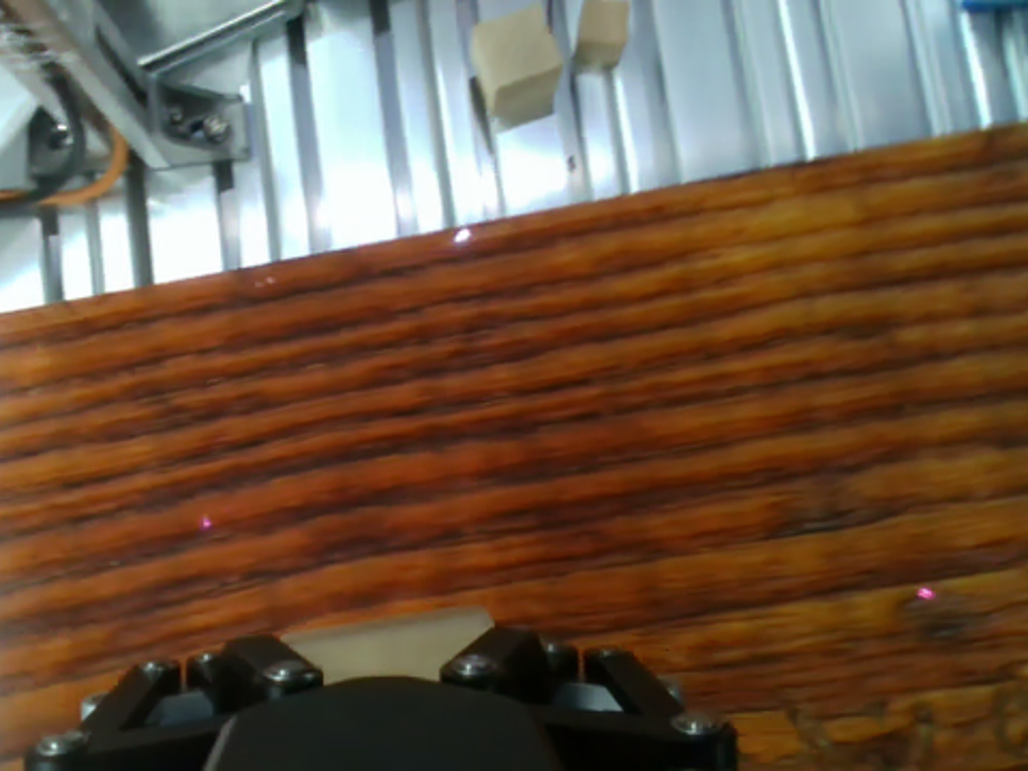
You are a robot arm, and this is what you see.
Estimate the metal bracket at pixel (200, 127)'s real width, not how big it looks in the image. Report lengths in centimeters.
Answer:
Just about 4.1 cm.
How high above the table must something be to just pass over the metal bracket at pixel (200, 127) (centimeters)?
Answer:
Its top is 2.2 cm up.
